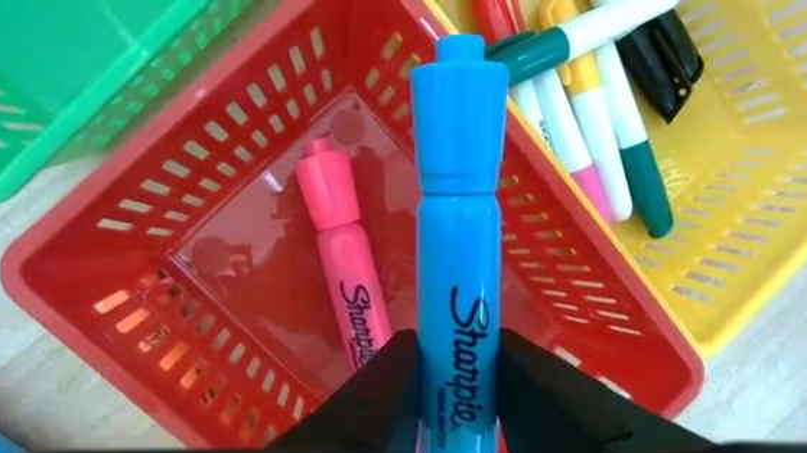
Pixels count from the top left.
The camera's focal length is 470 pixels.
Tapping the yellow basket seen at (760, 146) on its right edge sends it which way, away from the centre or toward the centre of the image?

toward the centre

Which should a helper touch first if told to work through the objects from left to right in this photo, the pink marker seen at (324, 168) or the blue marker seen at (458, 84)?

the pink marker

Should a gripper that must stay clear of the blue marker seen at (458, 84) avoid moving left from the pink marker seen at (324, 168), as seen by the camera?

no

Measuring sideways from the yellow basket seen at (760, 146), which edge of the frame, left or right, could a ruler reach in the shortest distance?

right

